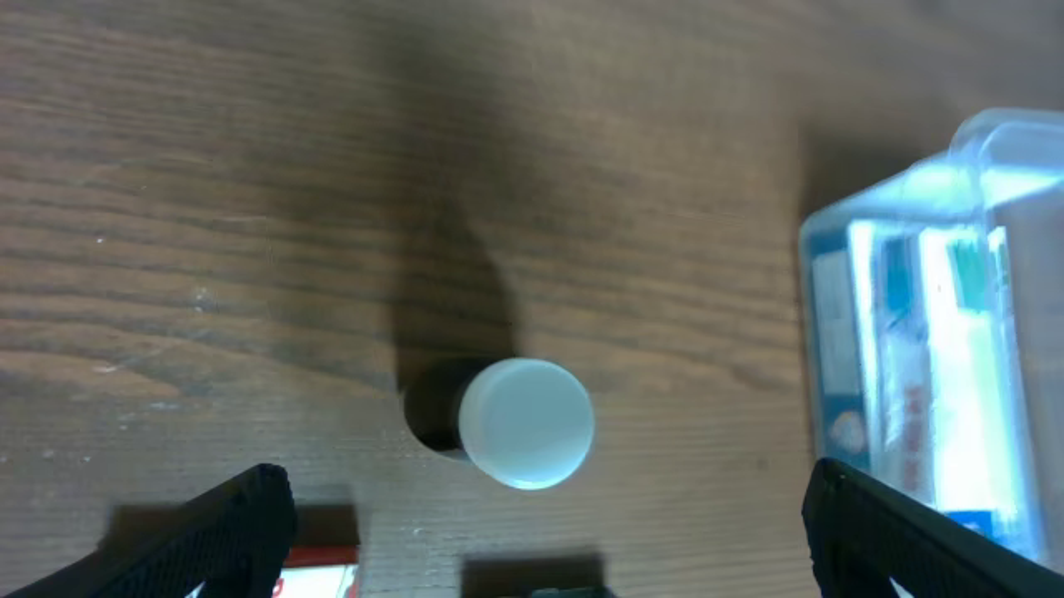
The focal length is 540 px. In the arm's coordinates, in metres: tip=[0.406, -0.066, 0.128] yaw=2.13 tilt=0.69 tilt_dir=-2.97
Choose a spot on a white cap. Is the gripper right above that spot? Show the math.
White cap: at (526, 416)
Where the gripper would land: (494, 468)
Offset right in the image ≈ 0.007 m
Offset up in the image ≈ 0.012 m
Image right, in the arm's axes = (cos(yaw), sin(yaw)) = (cos(2.13), sin(2.13)) = (-0.531, 0.848)
Image up, in the arm's axes = (-sin(yaw), cos(yaw)) = (-0.848, -0.531)
Move = offset right * image right + offset up * image up = 0.007 * (-0.531, 0.848) + 0.012 * (-0.848, -0.531) = (-0.014, 0.000) m
Goal = tip + move = (0.406, -0.066) + (-0.014, 0.000) = (0.392, -0.066) m
Distance to move = sqrt((-0.014)^2 + 0.000^2) = 0.014 m
Lined up (within 0.02 m)? 0.014 < 0.02, so yes
